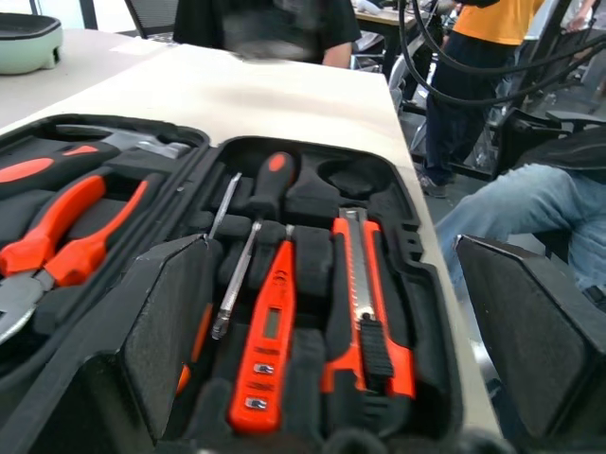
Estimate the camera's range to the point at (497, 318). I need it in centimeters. 8.2 centimeters.
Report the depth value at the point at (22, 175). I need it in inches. Estimated at 8.5 inches.
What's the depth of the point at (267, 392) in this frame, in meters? Approximately 0.135 meters.
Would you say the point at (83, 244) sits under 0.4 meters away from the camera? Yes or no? Yes.
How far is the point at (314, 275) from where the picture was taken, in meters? Estimated at 0.190 meters.
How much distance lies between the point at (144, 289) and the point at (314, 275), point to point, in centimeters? Around 12.8 centimeters, point to point.
